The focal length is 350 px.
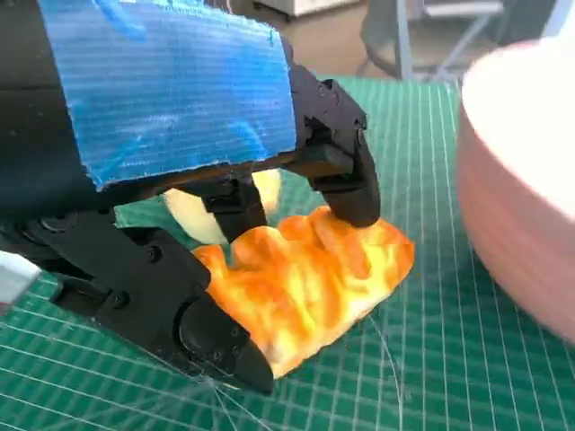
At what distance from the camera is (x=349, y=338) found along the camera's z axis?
0.18 metres

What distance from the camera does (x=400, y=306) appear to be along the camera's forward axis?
0.617ft

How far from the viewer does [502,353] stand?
0.17 m

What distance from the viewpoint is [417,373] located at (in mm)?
163

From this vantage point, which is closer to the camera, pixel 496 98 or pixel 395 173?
pixel 496 98

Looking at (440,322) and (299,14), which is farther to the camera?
(299,14)

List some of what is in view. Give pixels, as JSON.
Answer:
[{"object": "orange-brown bread", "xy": [314, 283]}]

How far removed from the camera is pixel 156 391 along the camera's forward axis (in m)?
0.16

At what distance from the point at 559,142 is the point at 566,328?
13.9 centimetres

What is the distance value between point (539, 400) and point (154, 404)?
17.1 cm

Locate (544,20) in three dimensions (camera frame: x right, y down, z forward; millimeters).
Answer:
(765, -587, 1038)

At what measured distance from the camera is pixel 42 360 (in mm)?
173

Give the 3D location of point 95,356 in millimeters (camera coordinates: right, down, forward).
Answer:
(-95, 69, 174)

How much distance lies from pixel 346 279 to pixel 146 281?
0.289 feet

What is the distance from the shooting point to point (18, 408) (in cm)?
15.8

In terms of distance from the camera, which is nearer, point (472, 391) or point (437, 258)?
point (472, 391)

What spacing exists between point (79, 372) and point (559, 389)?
8.75 inches

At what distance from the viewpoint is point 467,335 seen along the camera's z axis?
0.574ft
